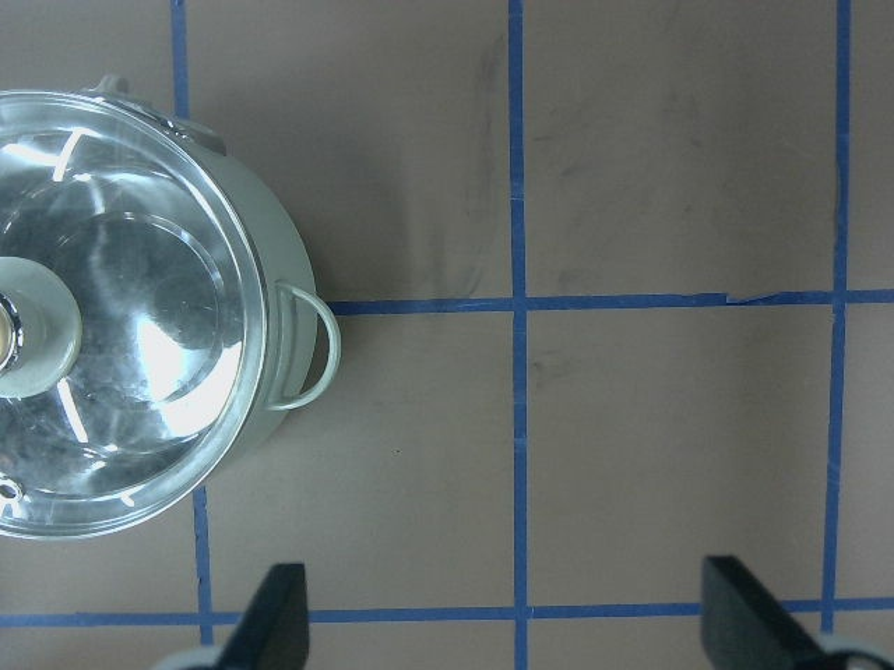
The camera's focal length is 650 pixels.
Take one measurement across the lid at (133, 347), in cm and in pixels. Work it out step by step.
Actual size ~ 21.9 cm
Edges: (133, 115), (133, 522)
Size in pixels = 522 - 115 = 407 px
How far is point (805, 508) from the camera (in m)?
0.488
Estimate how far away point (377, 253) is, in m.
0.473
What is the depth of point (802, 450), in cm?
48.4
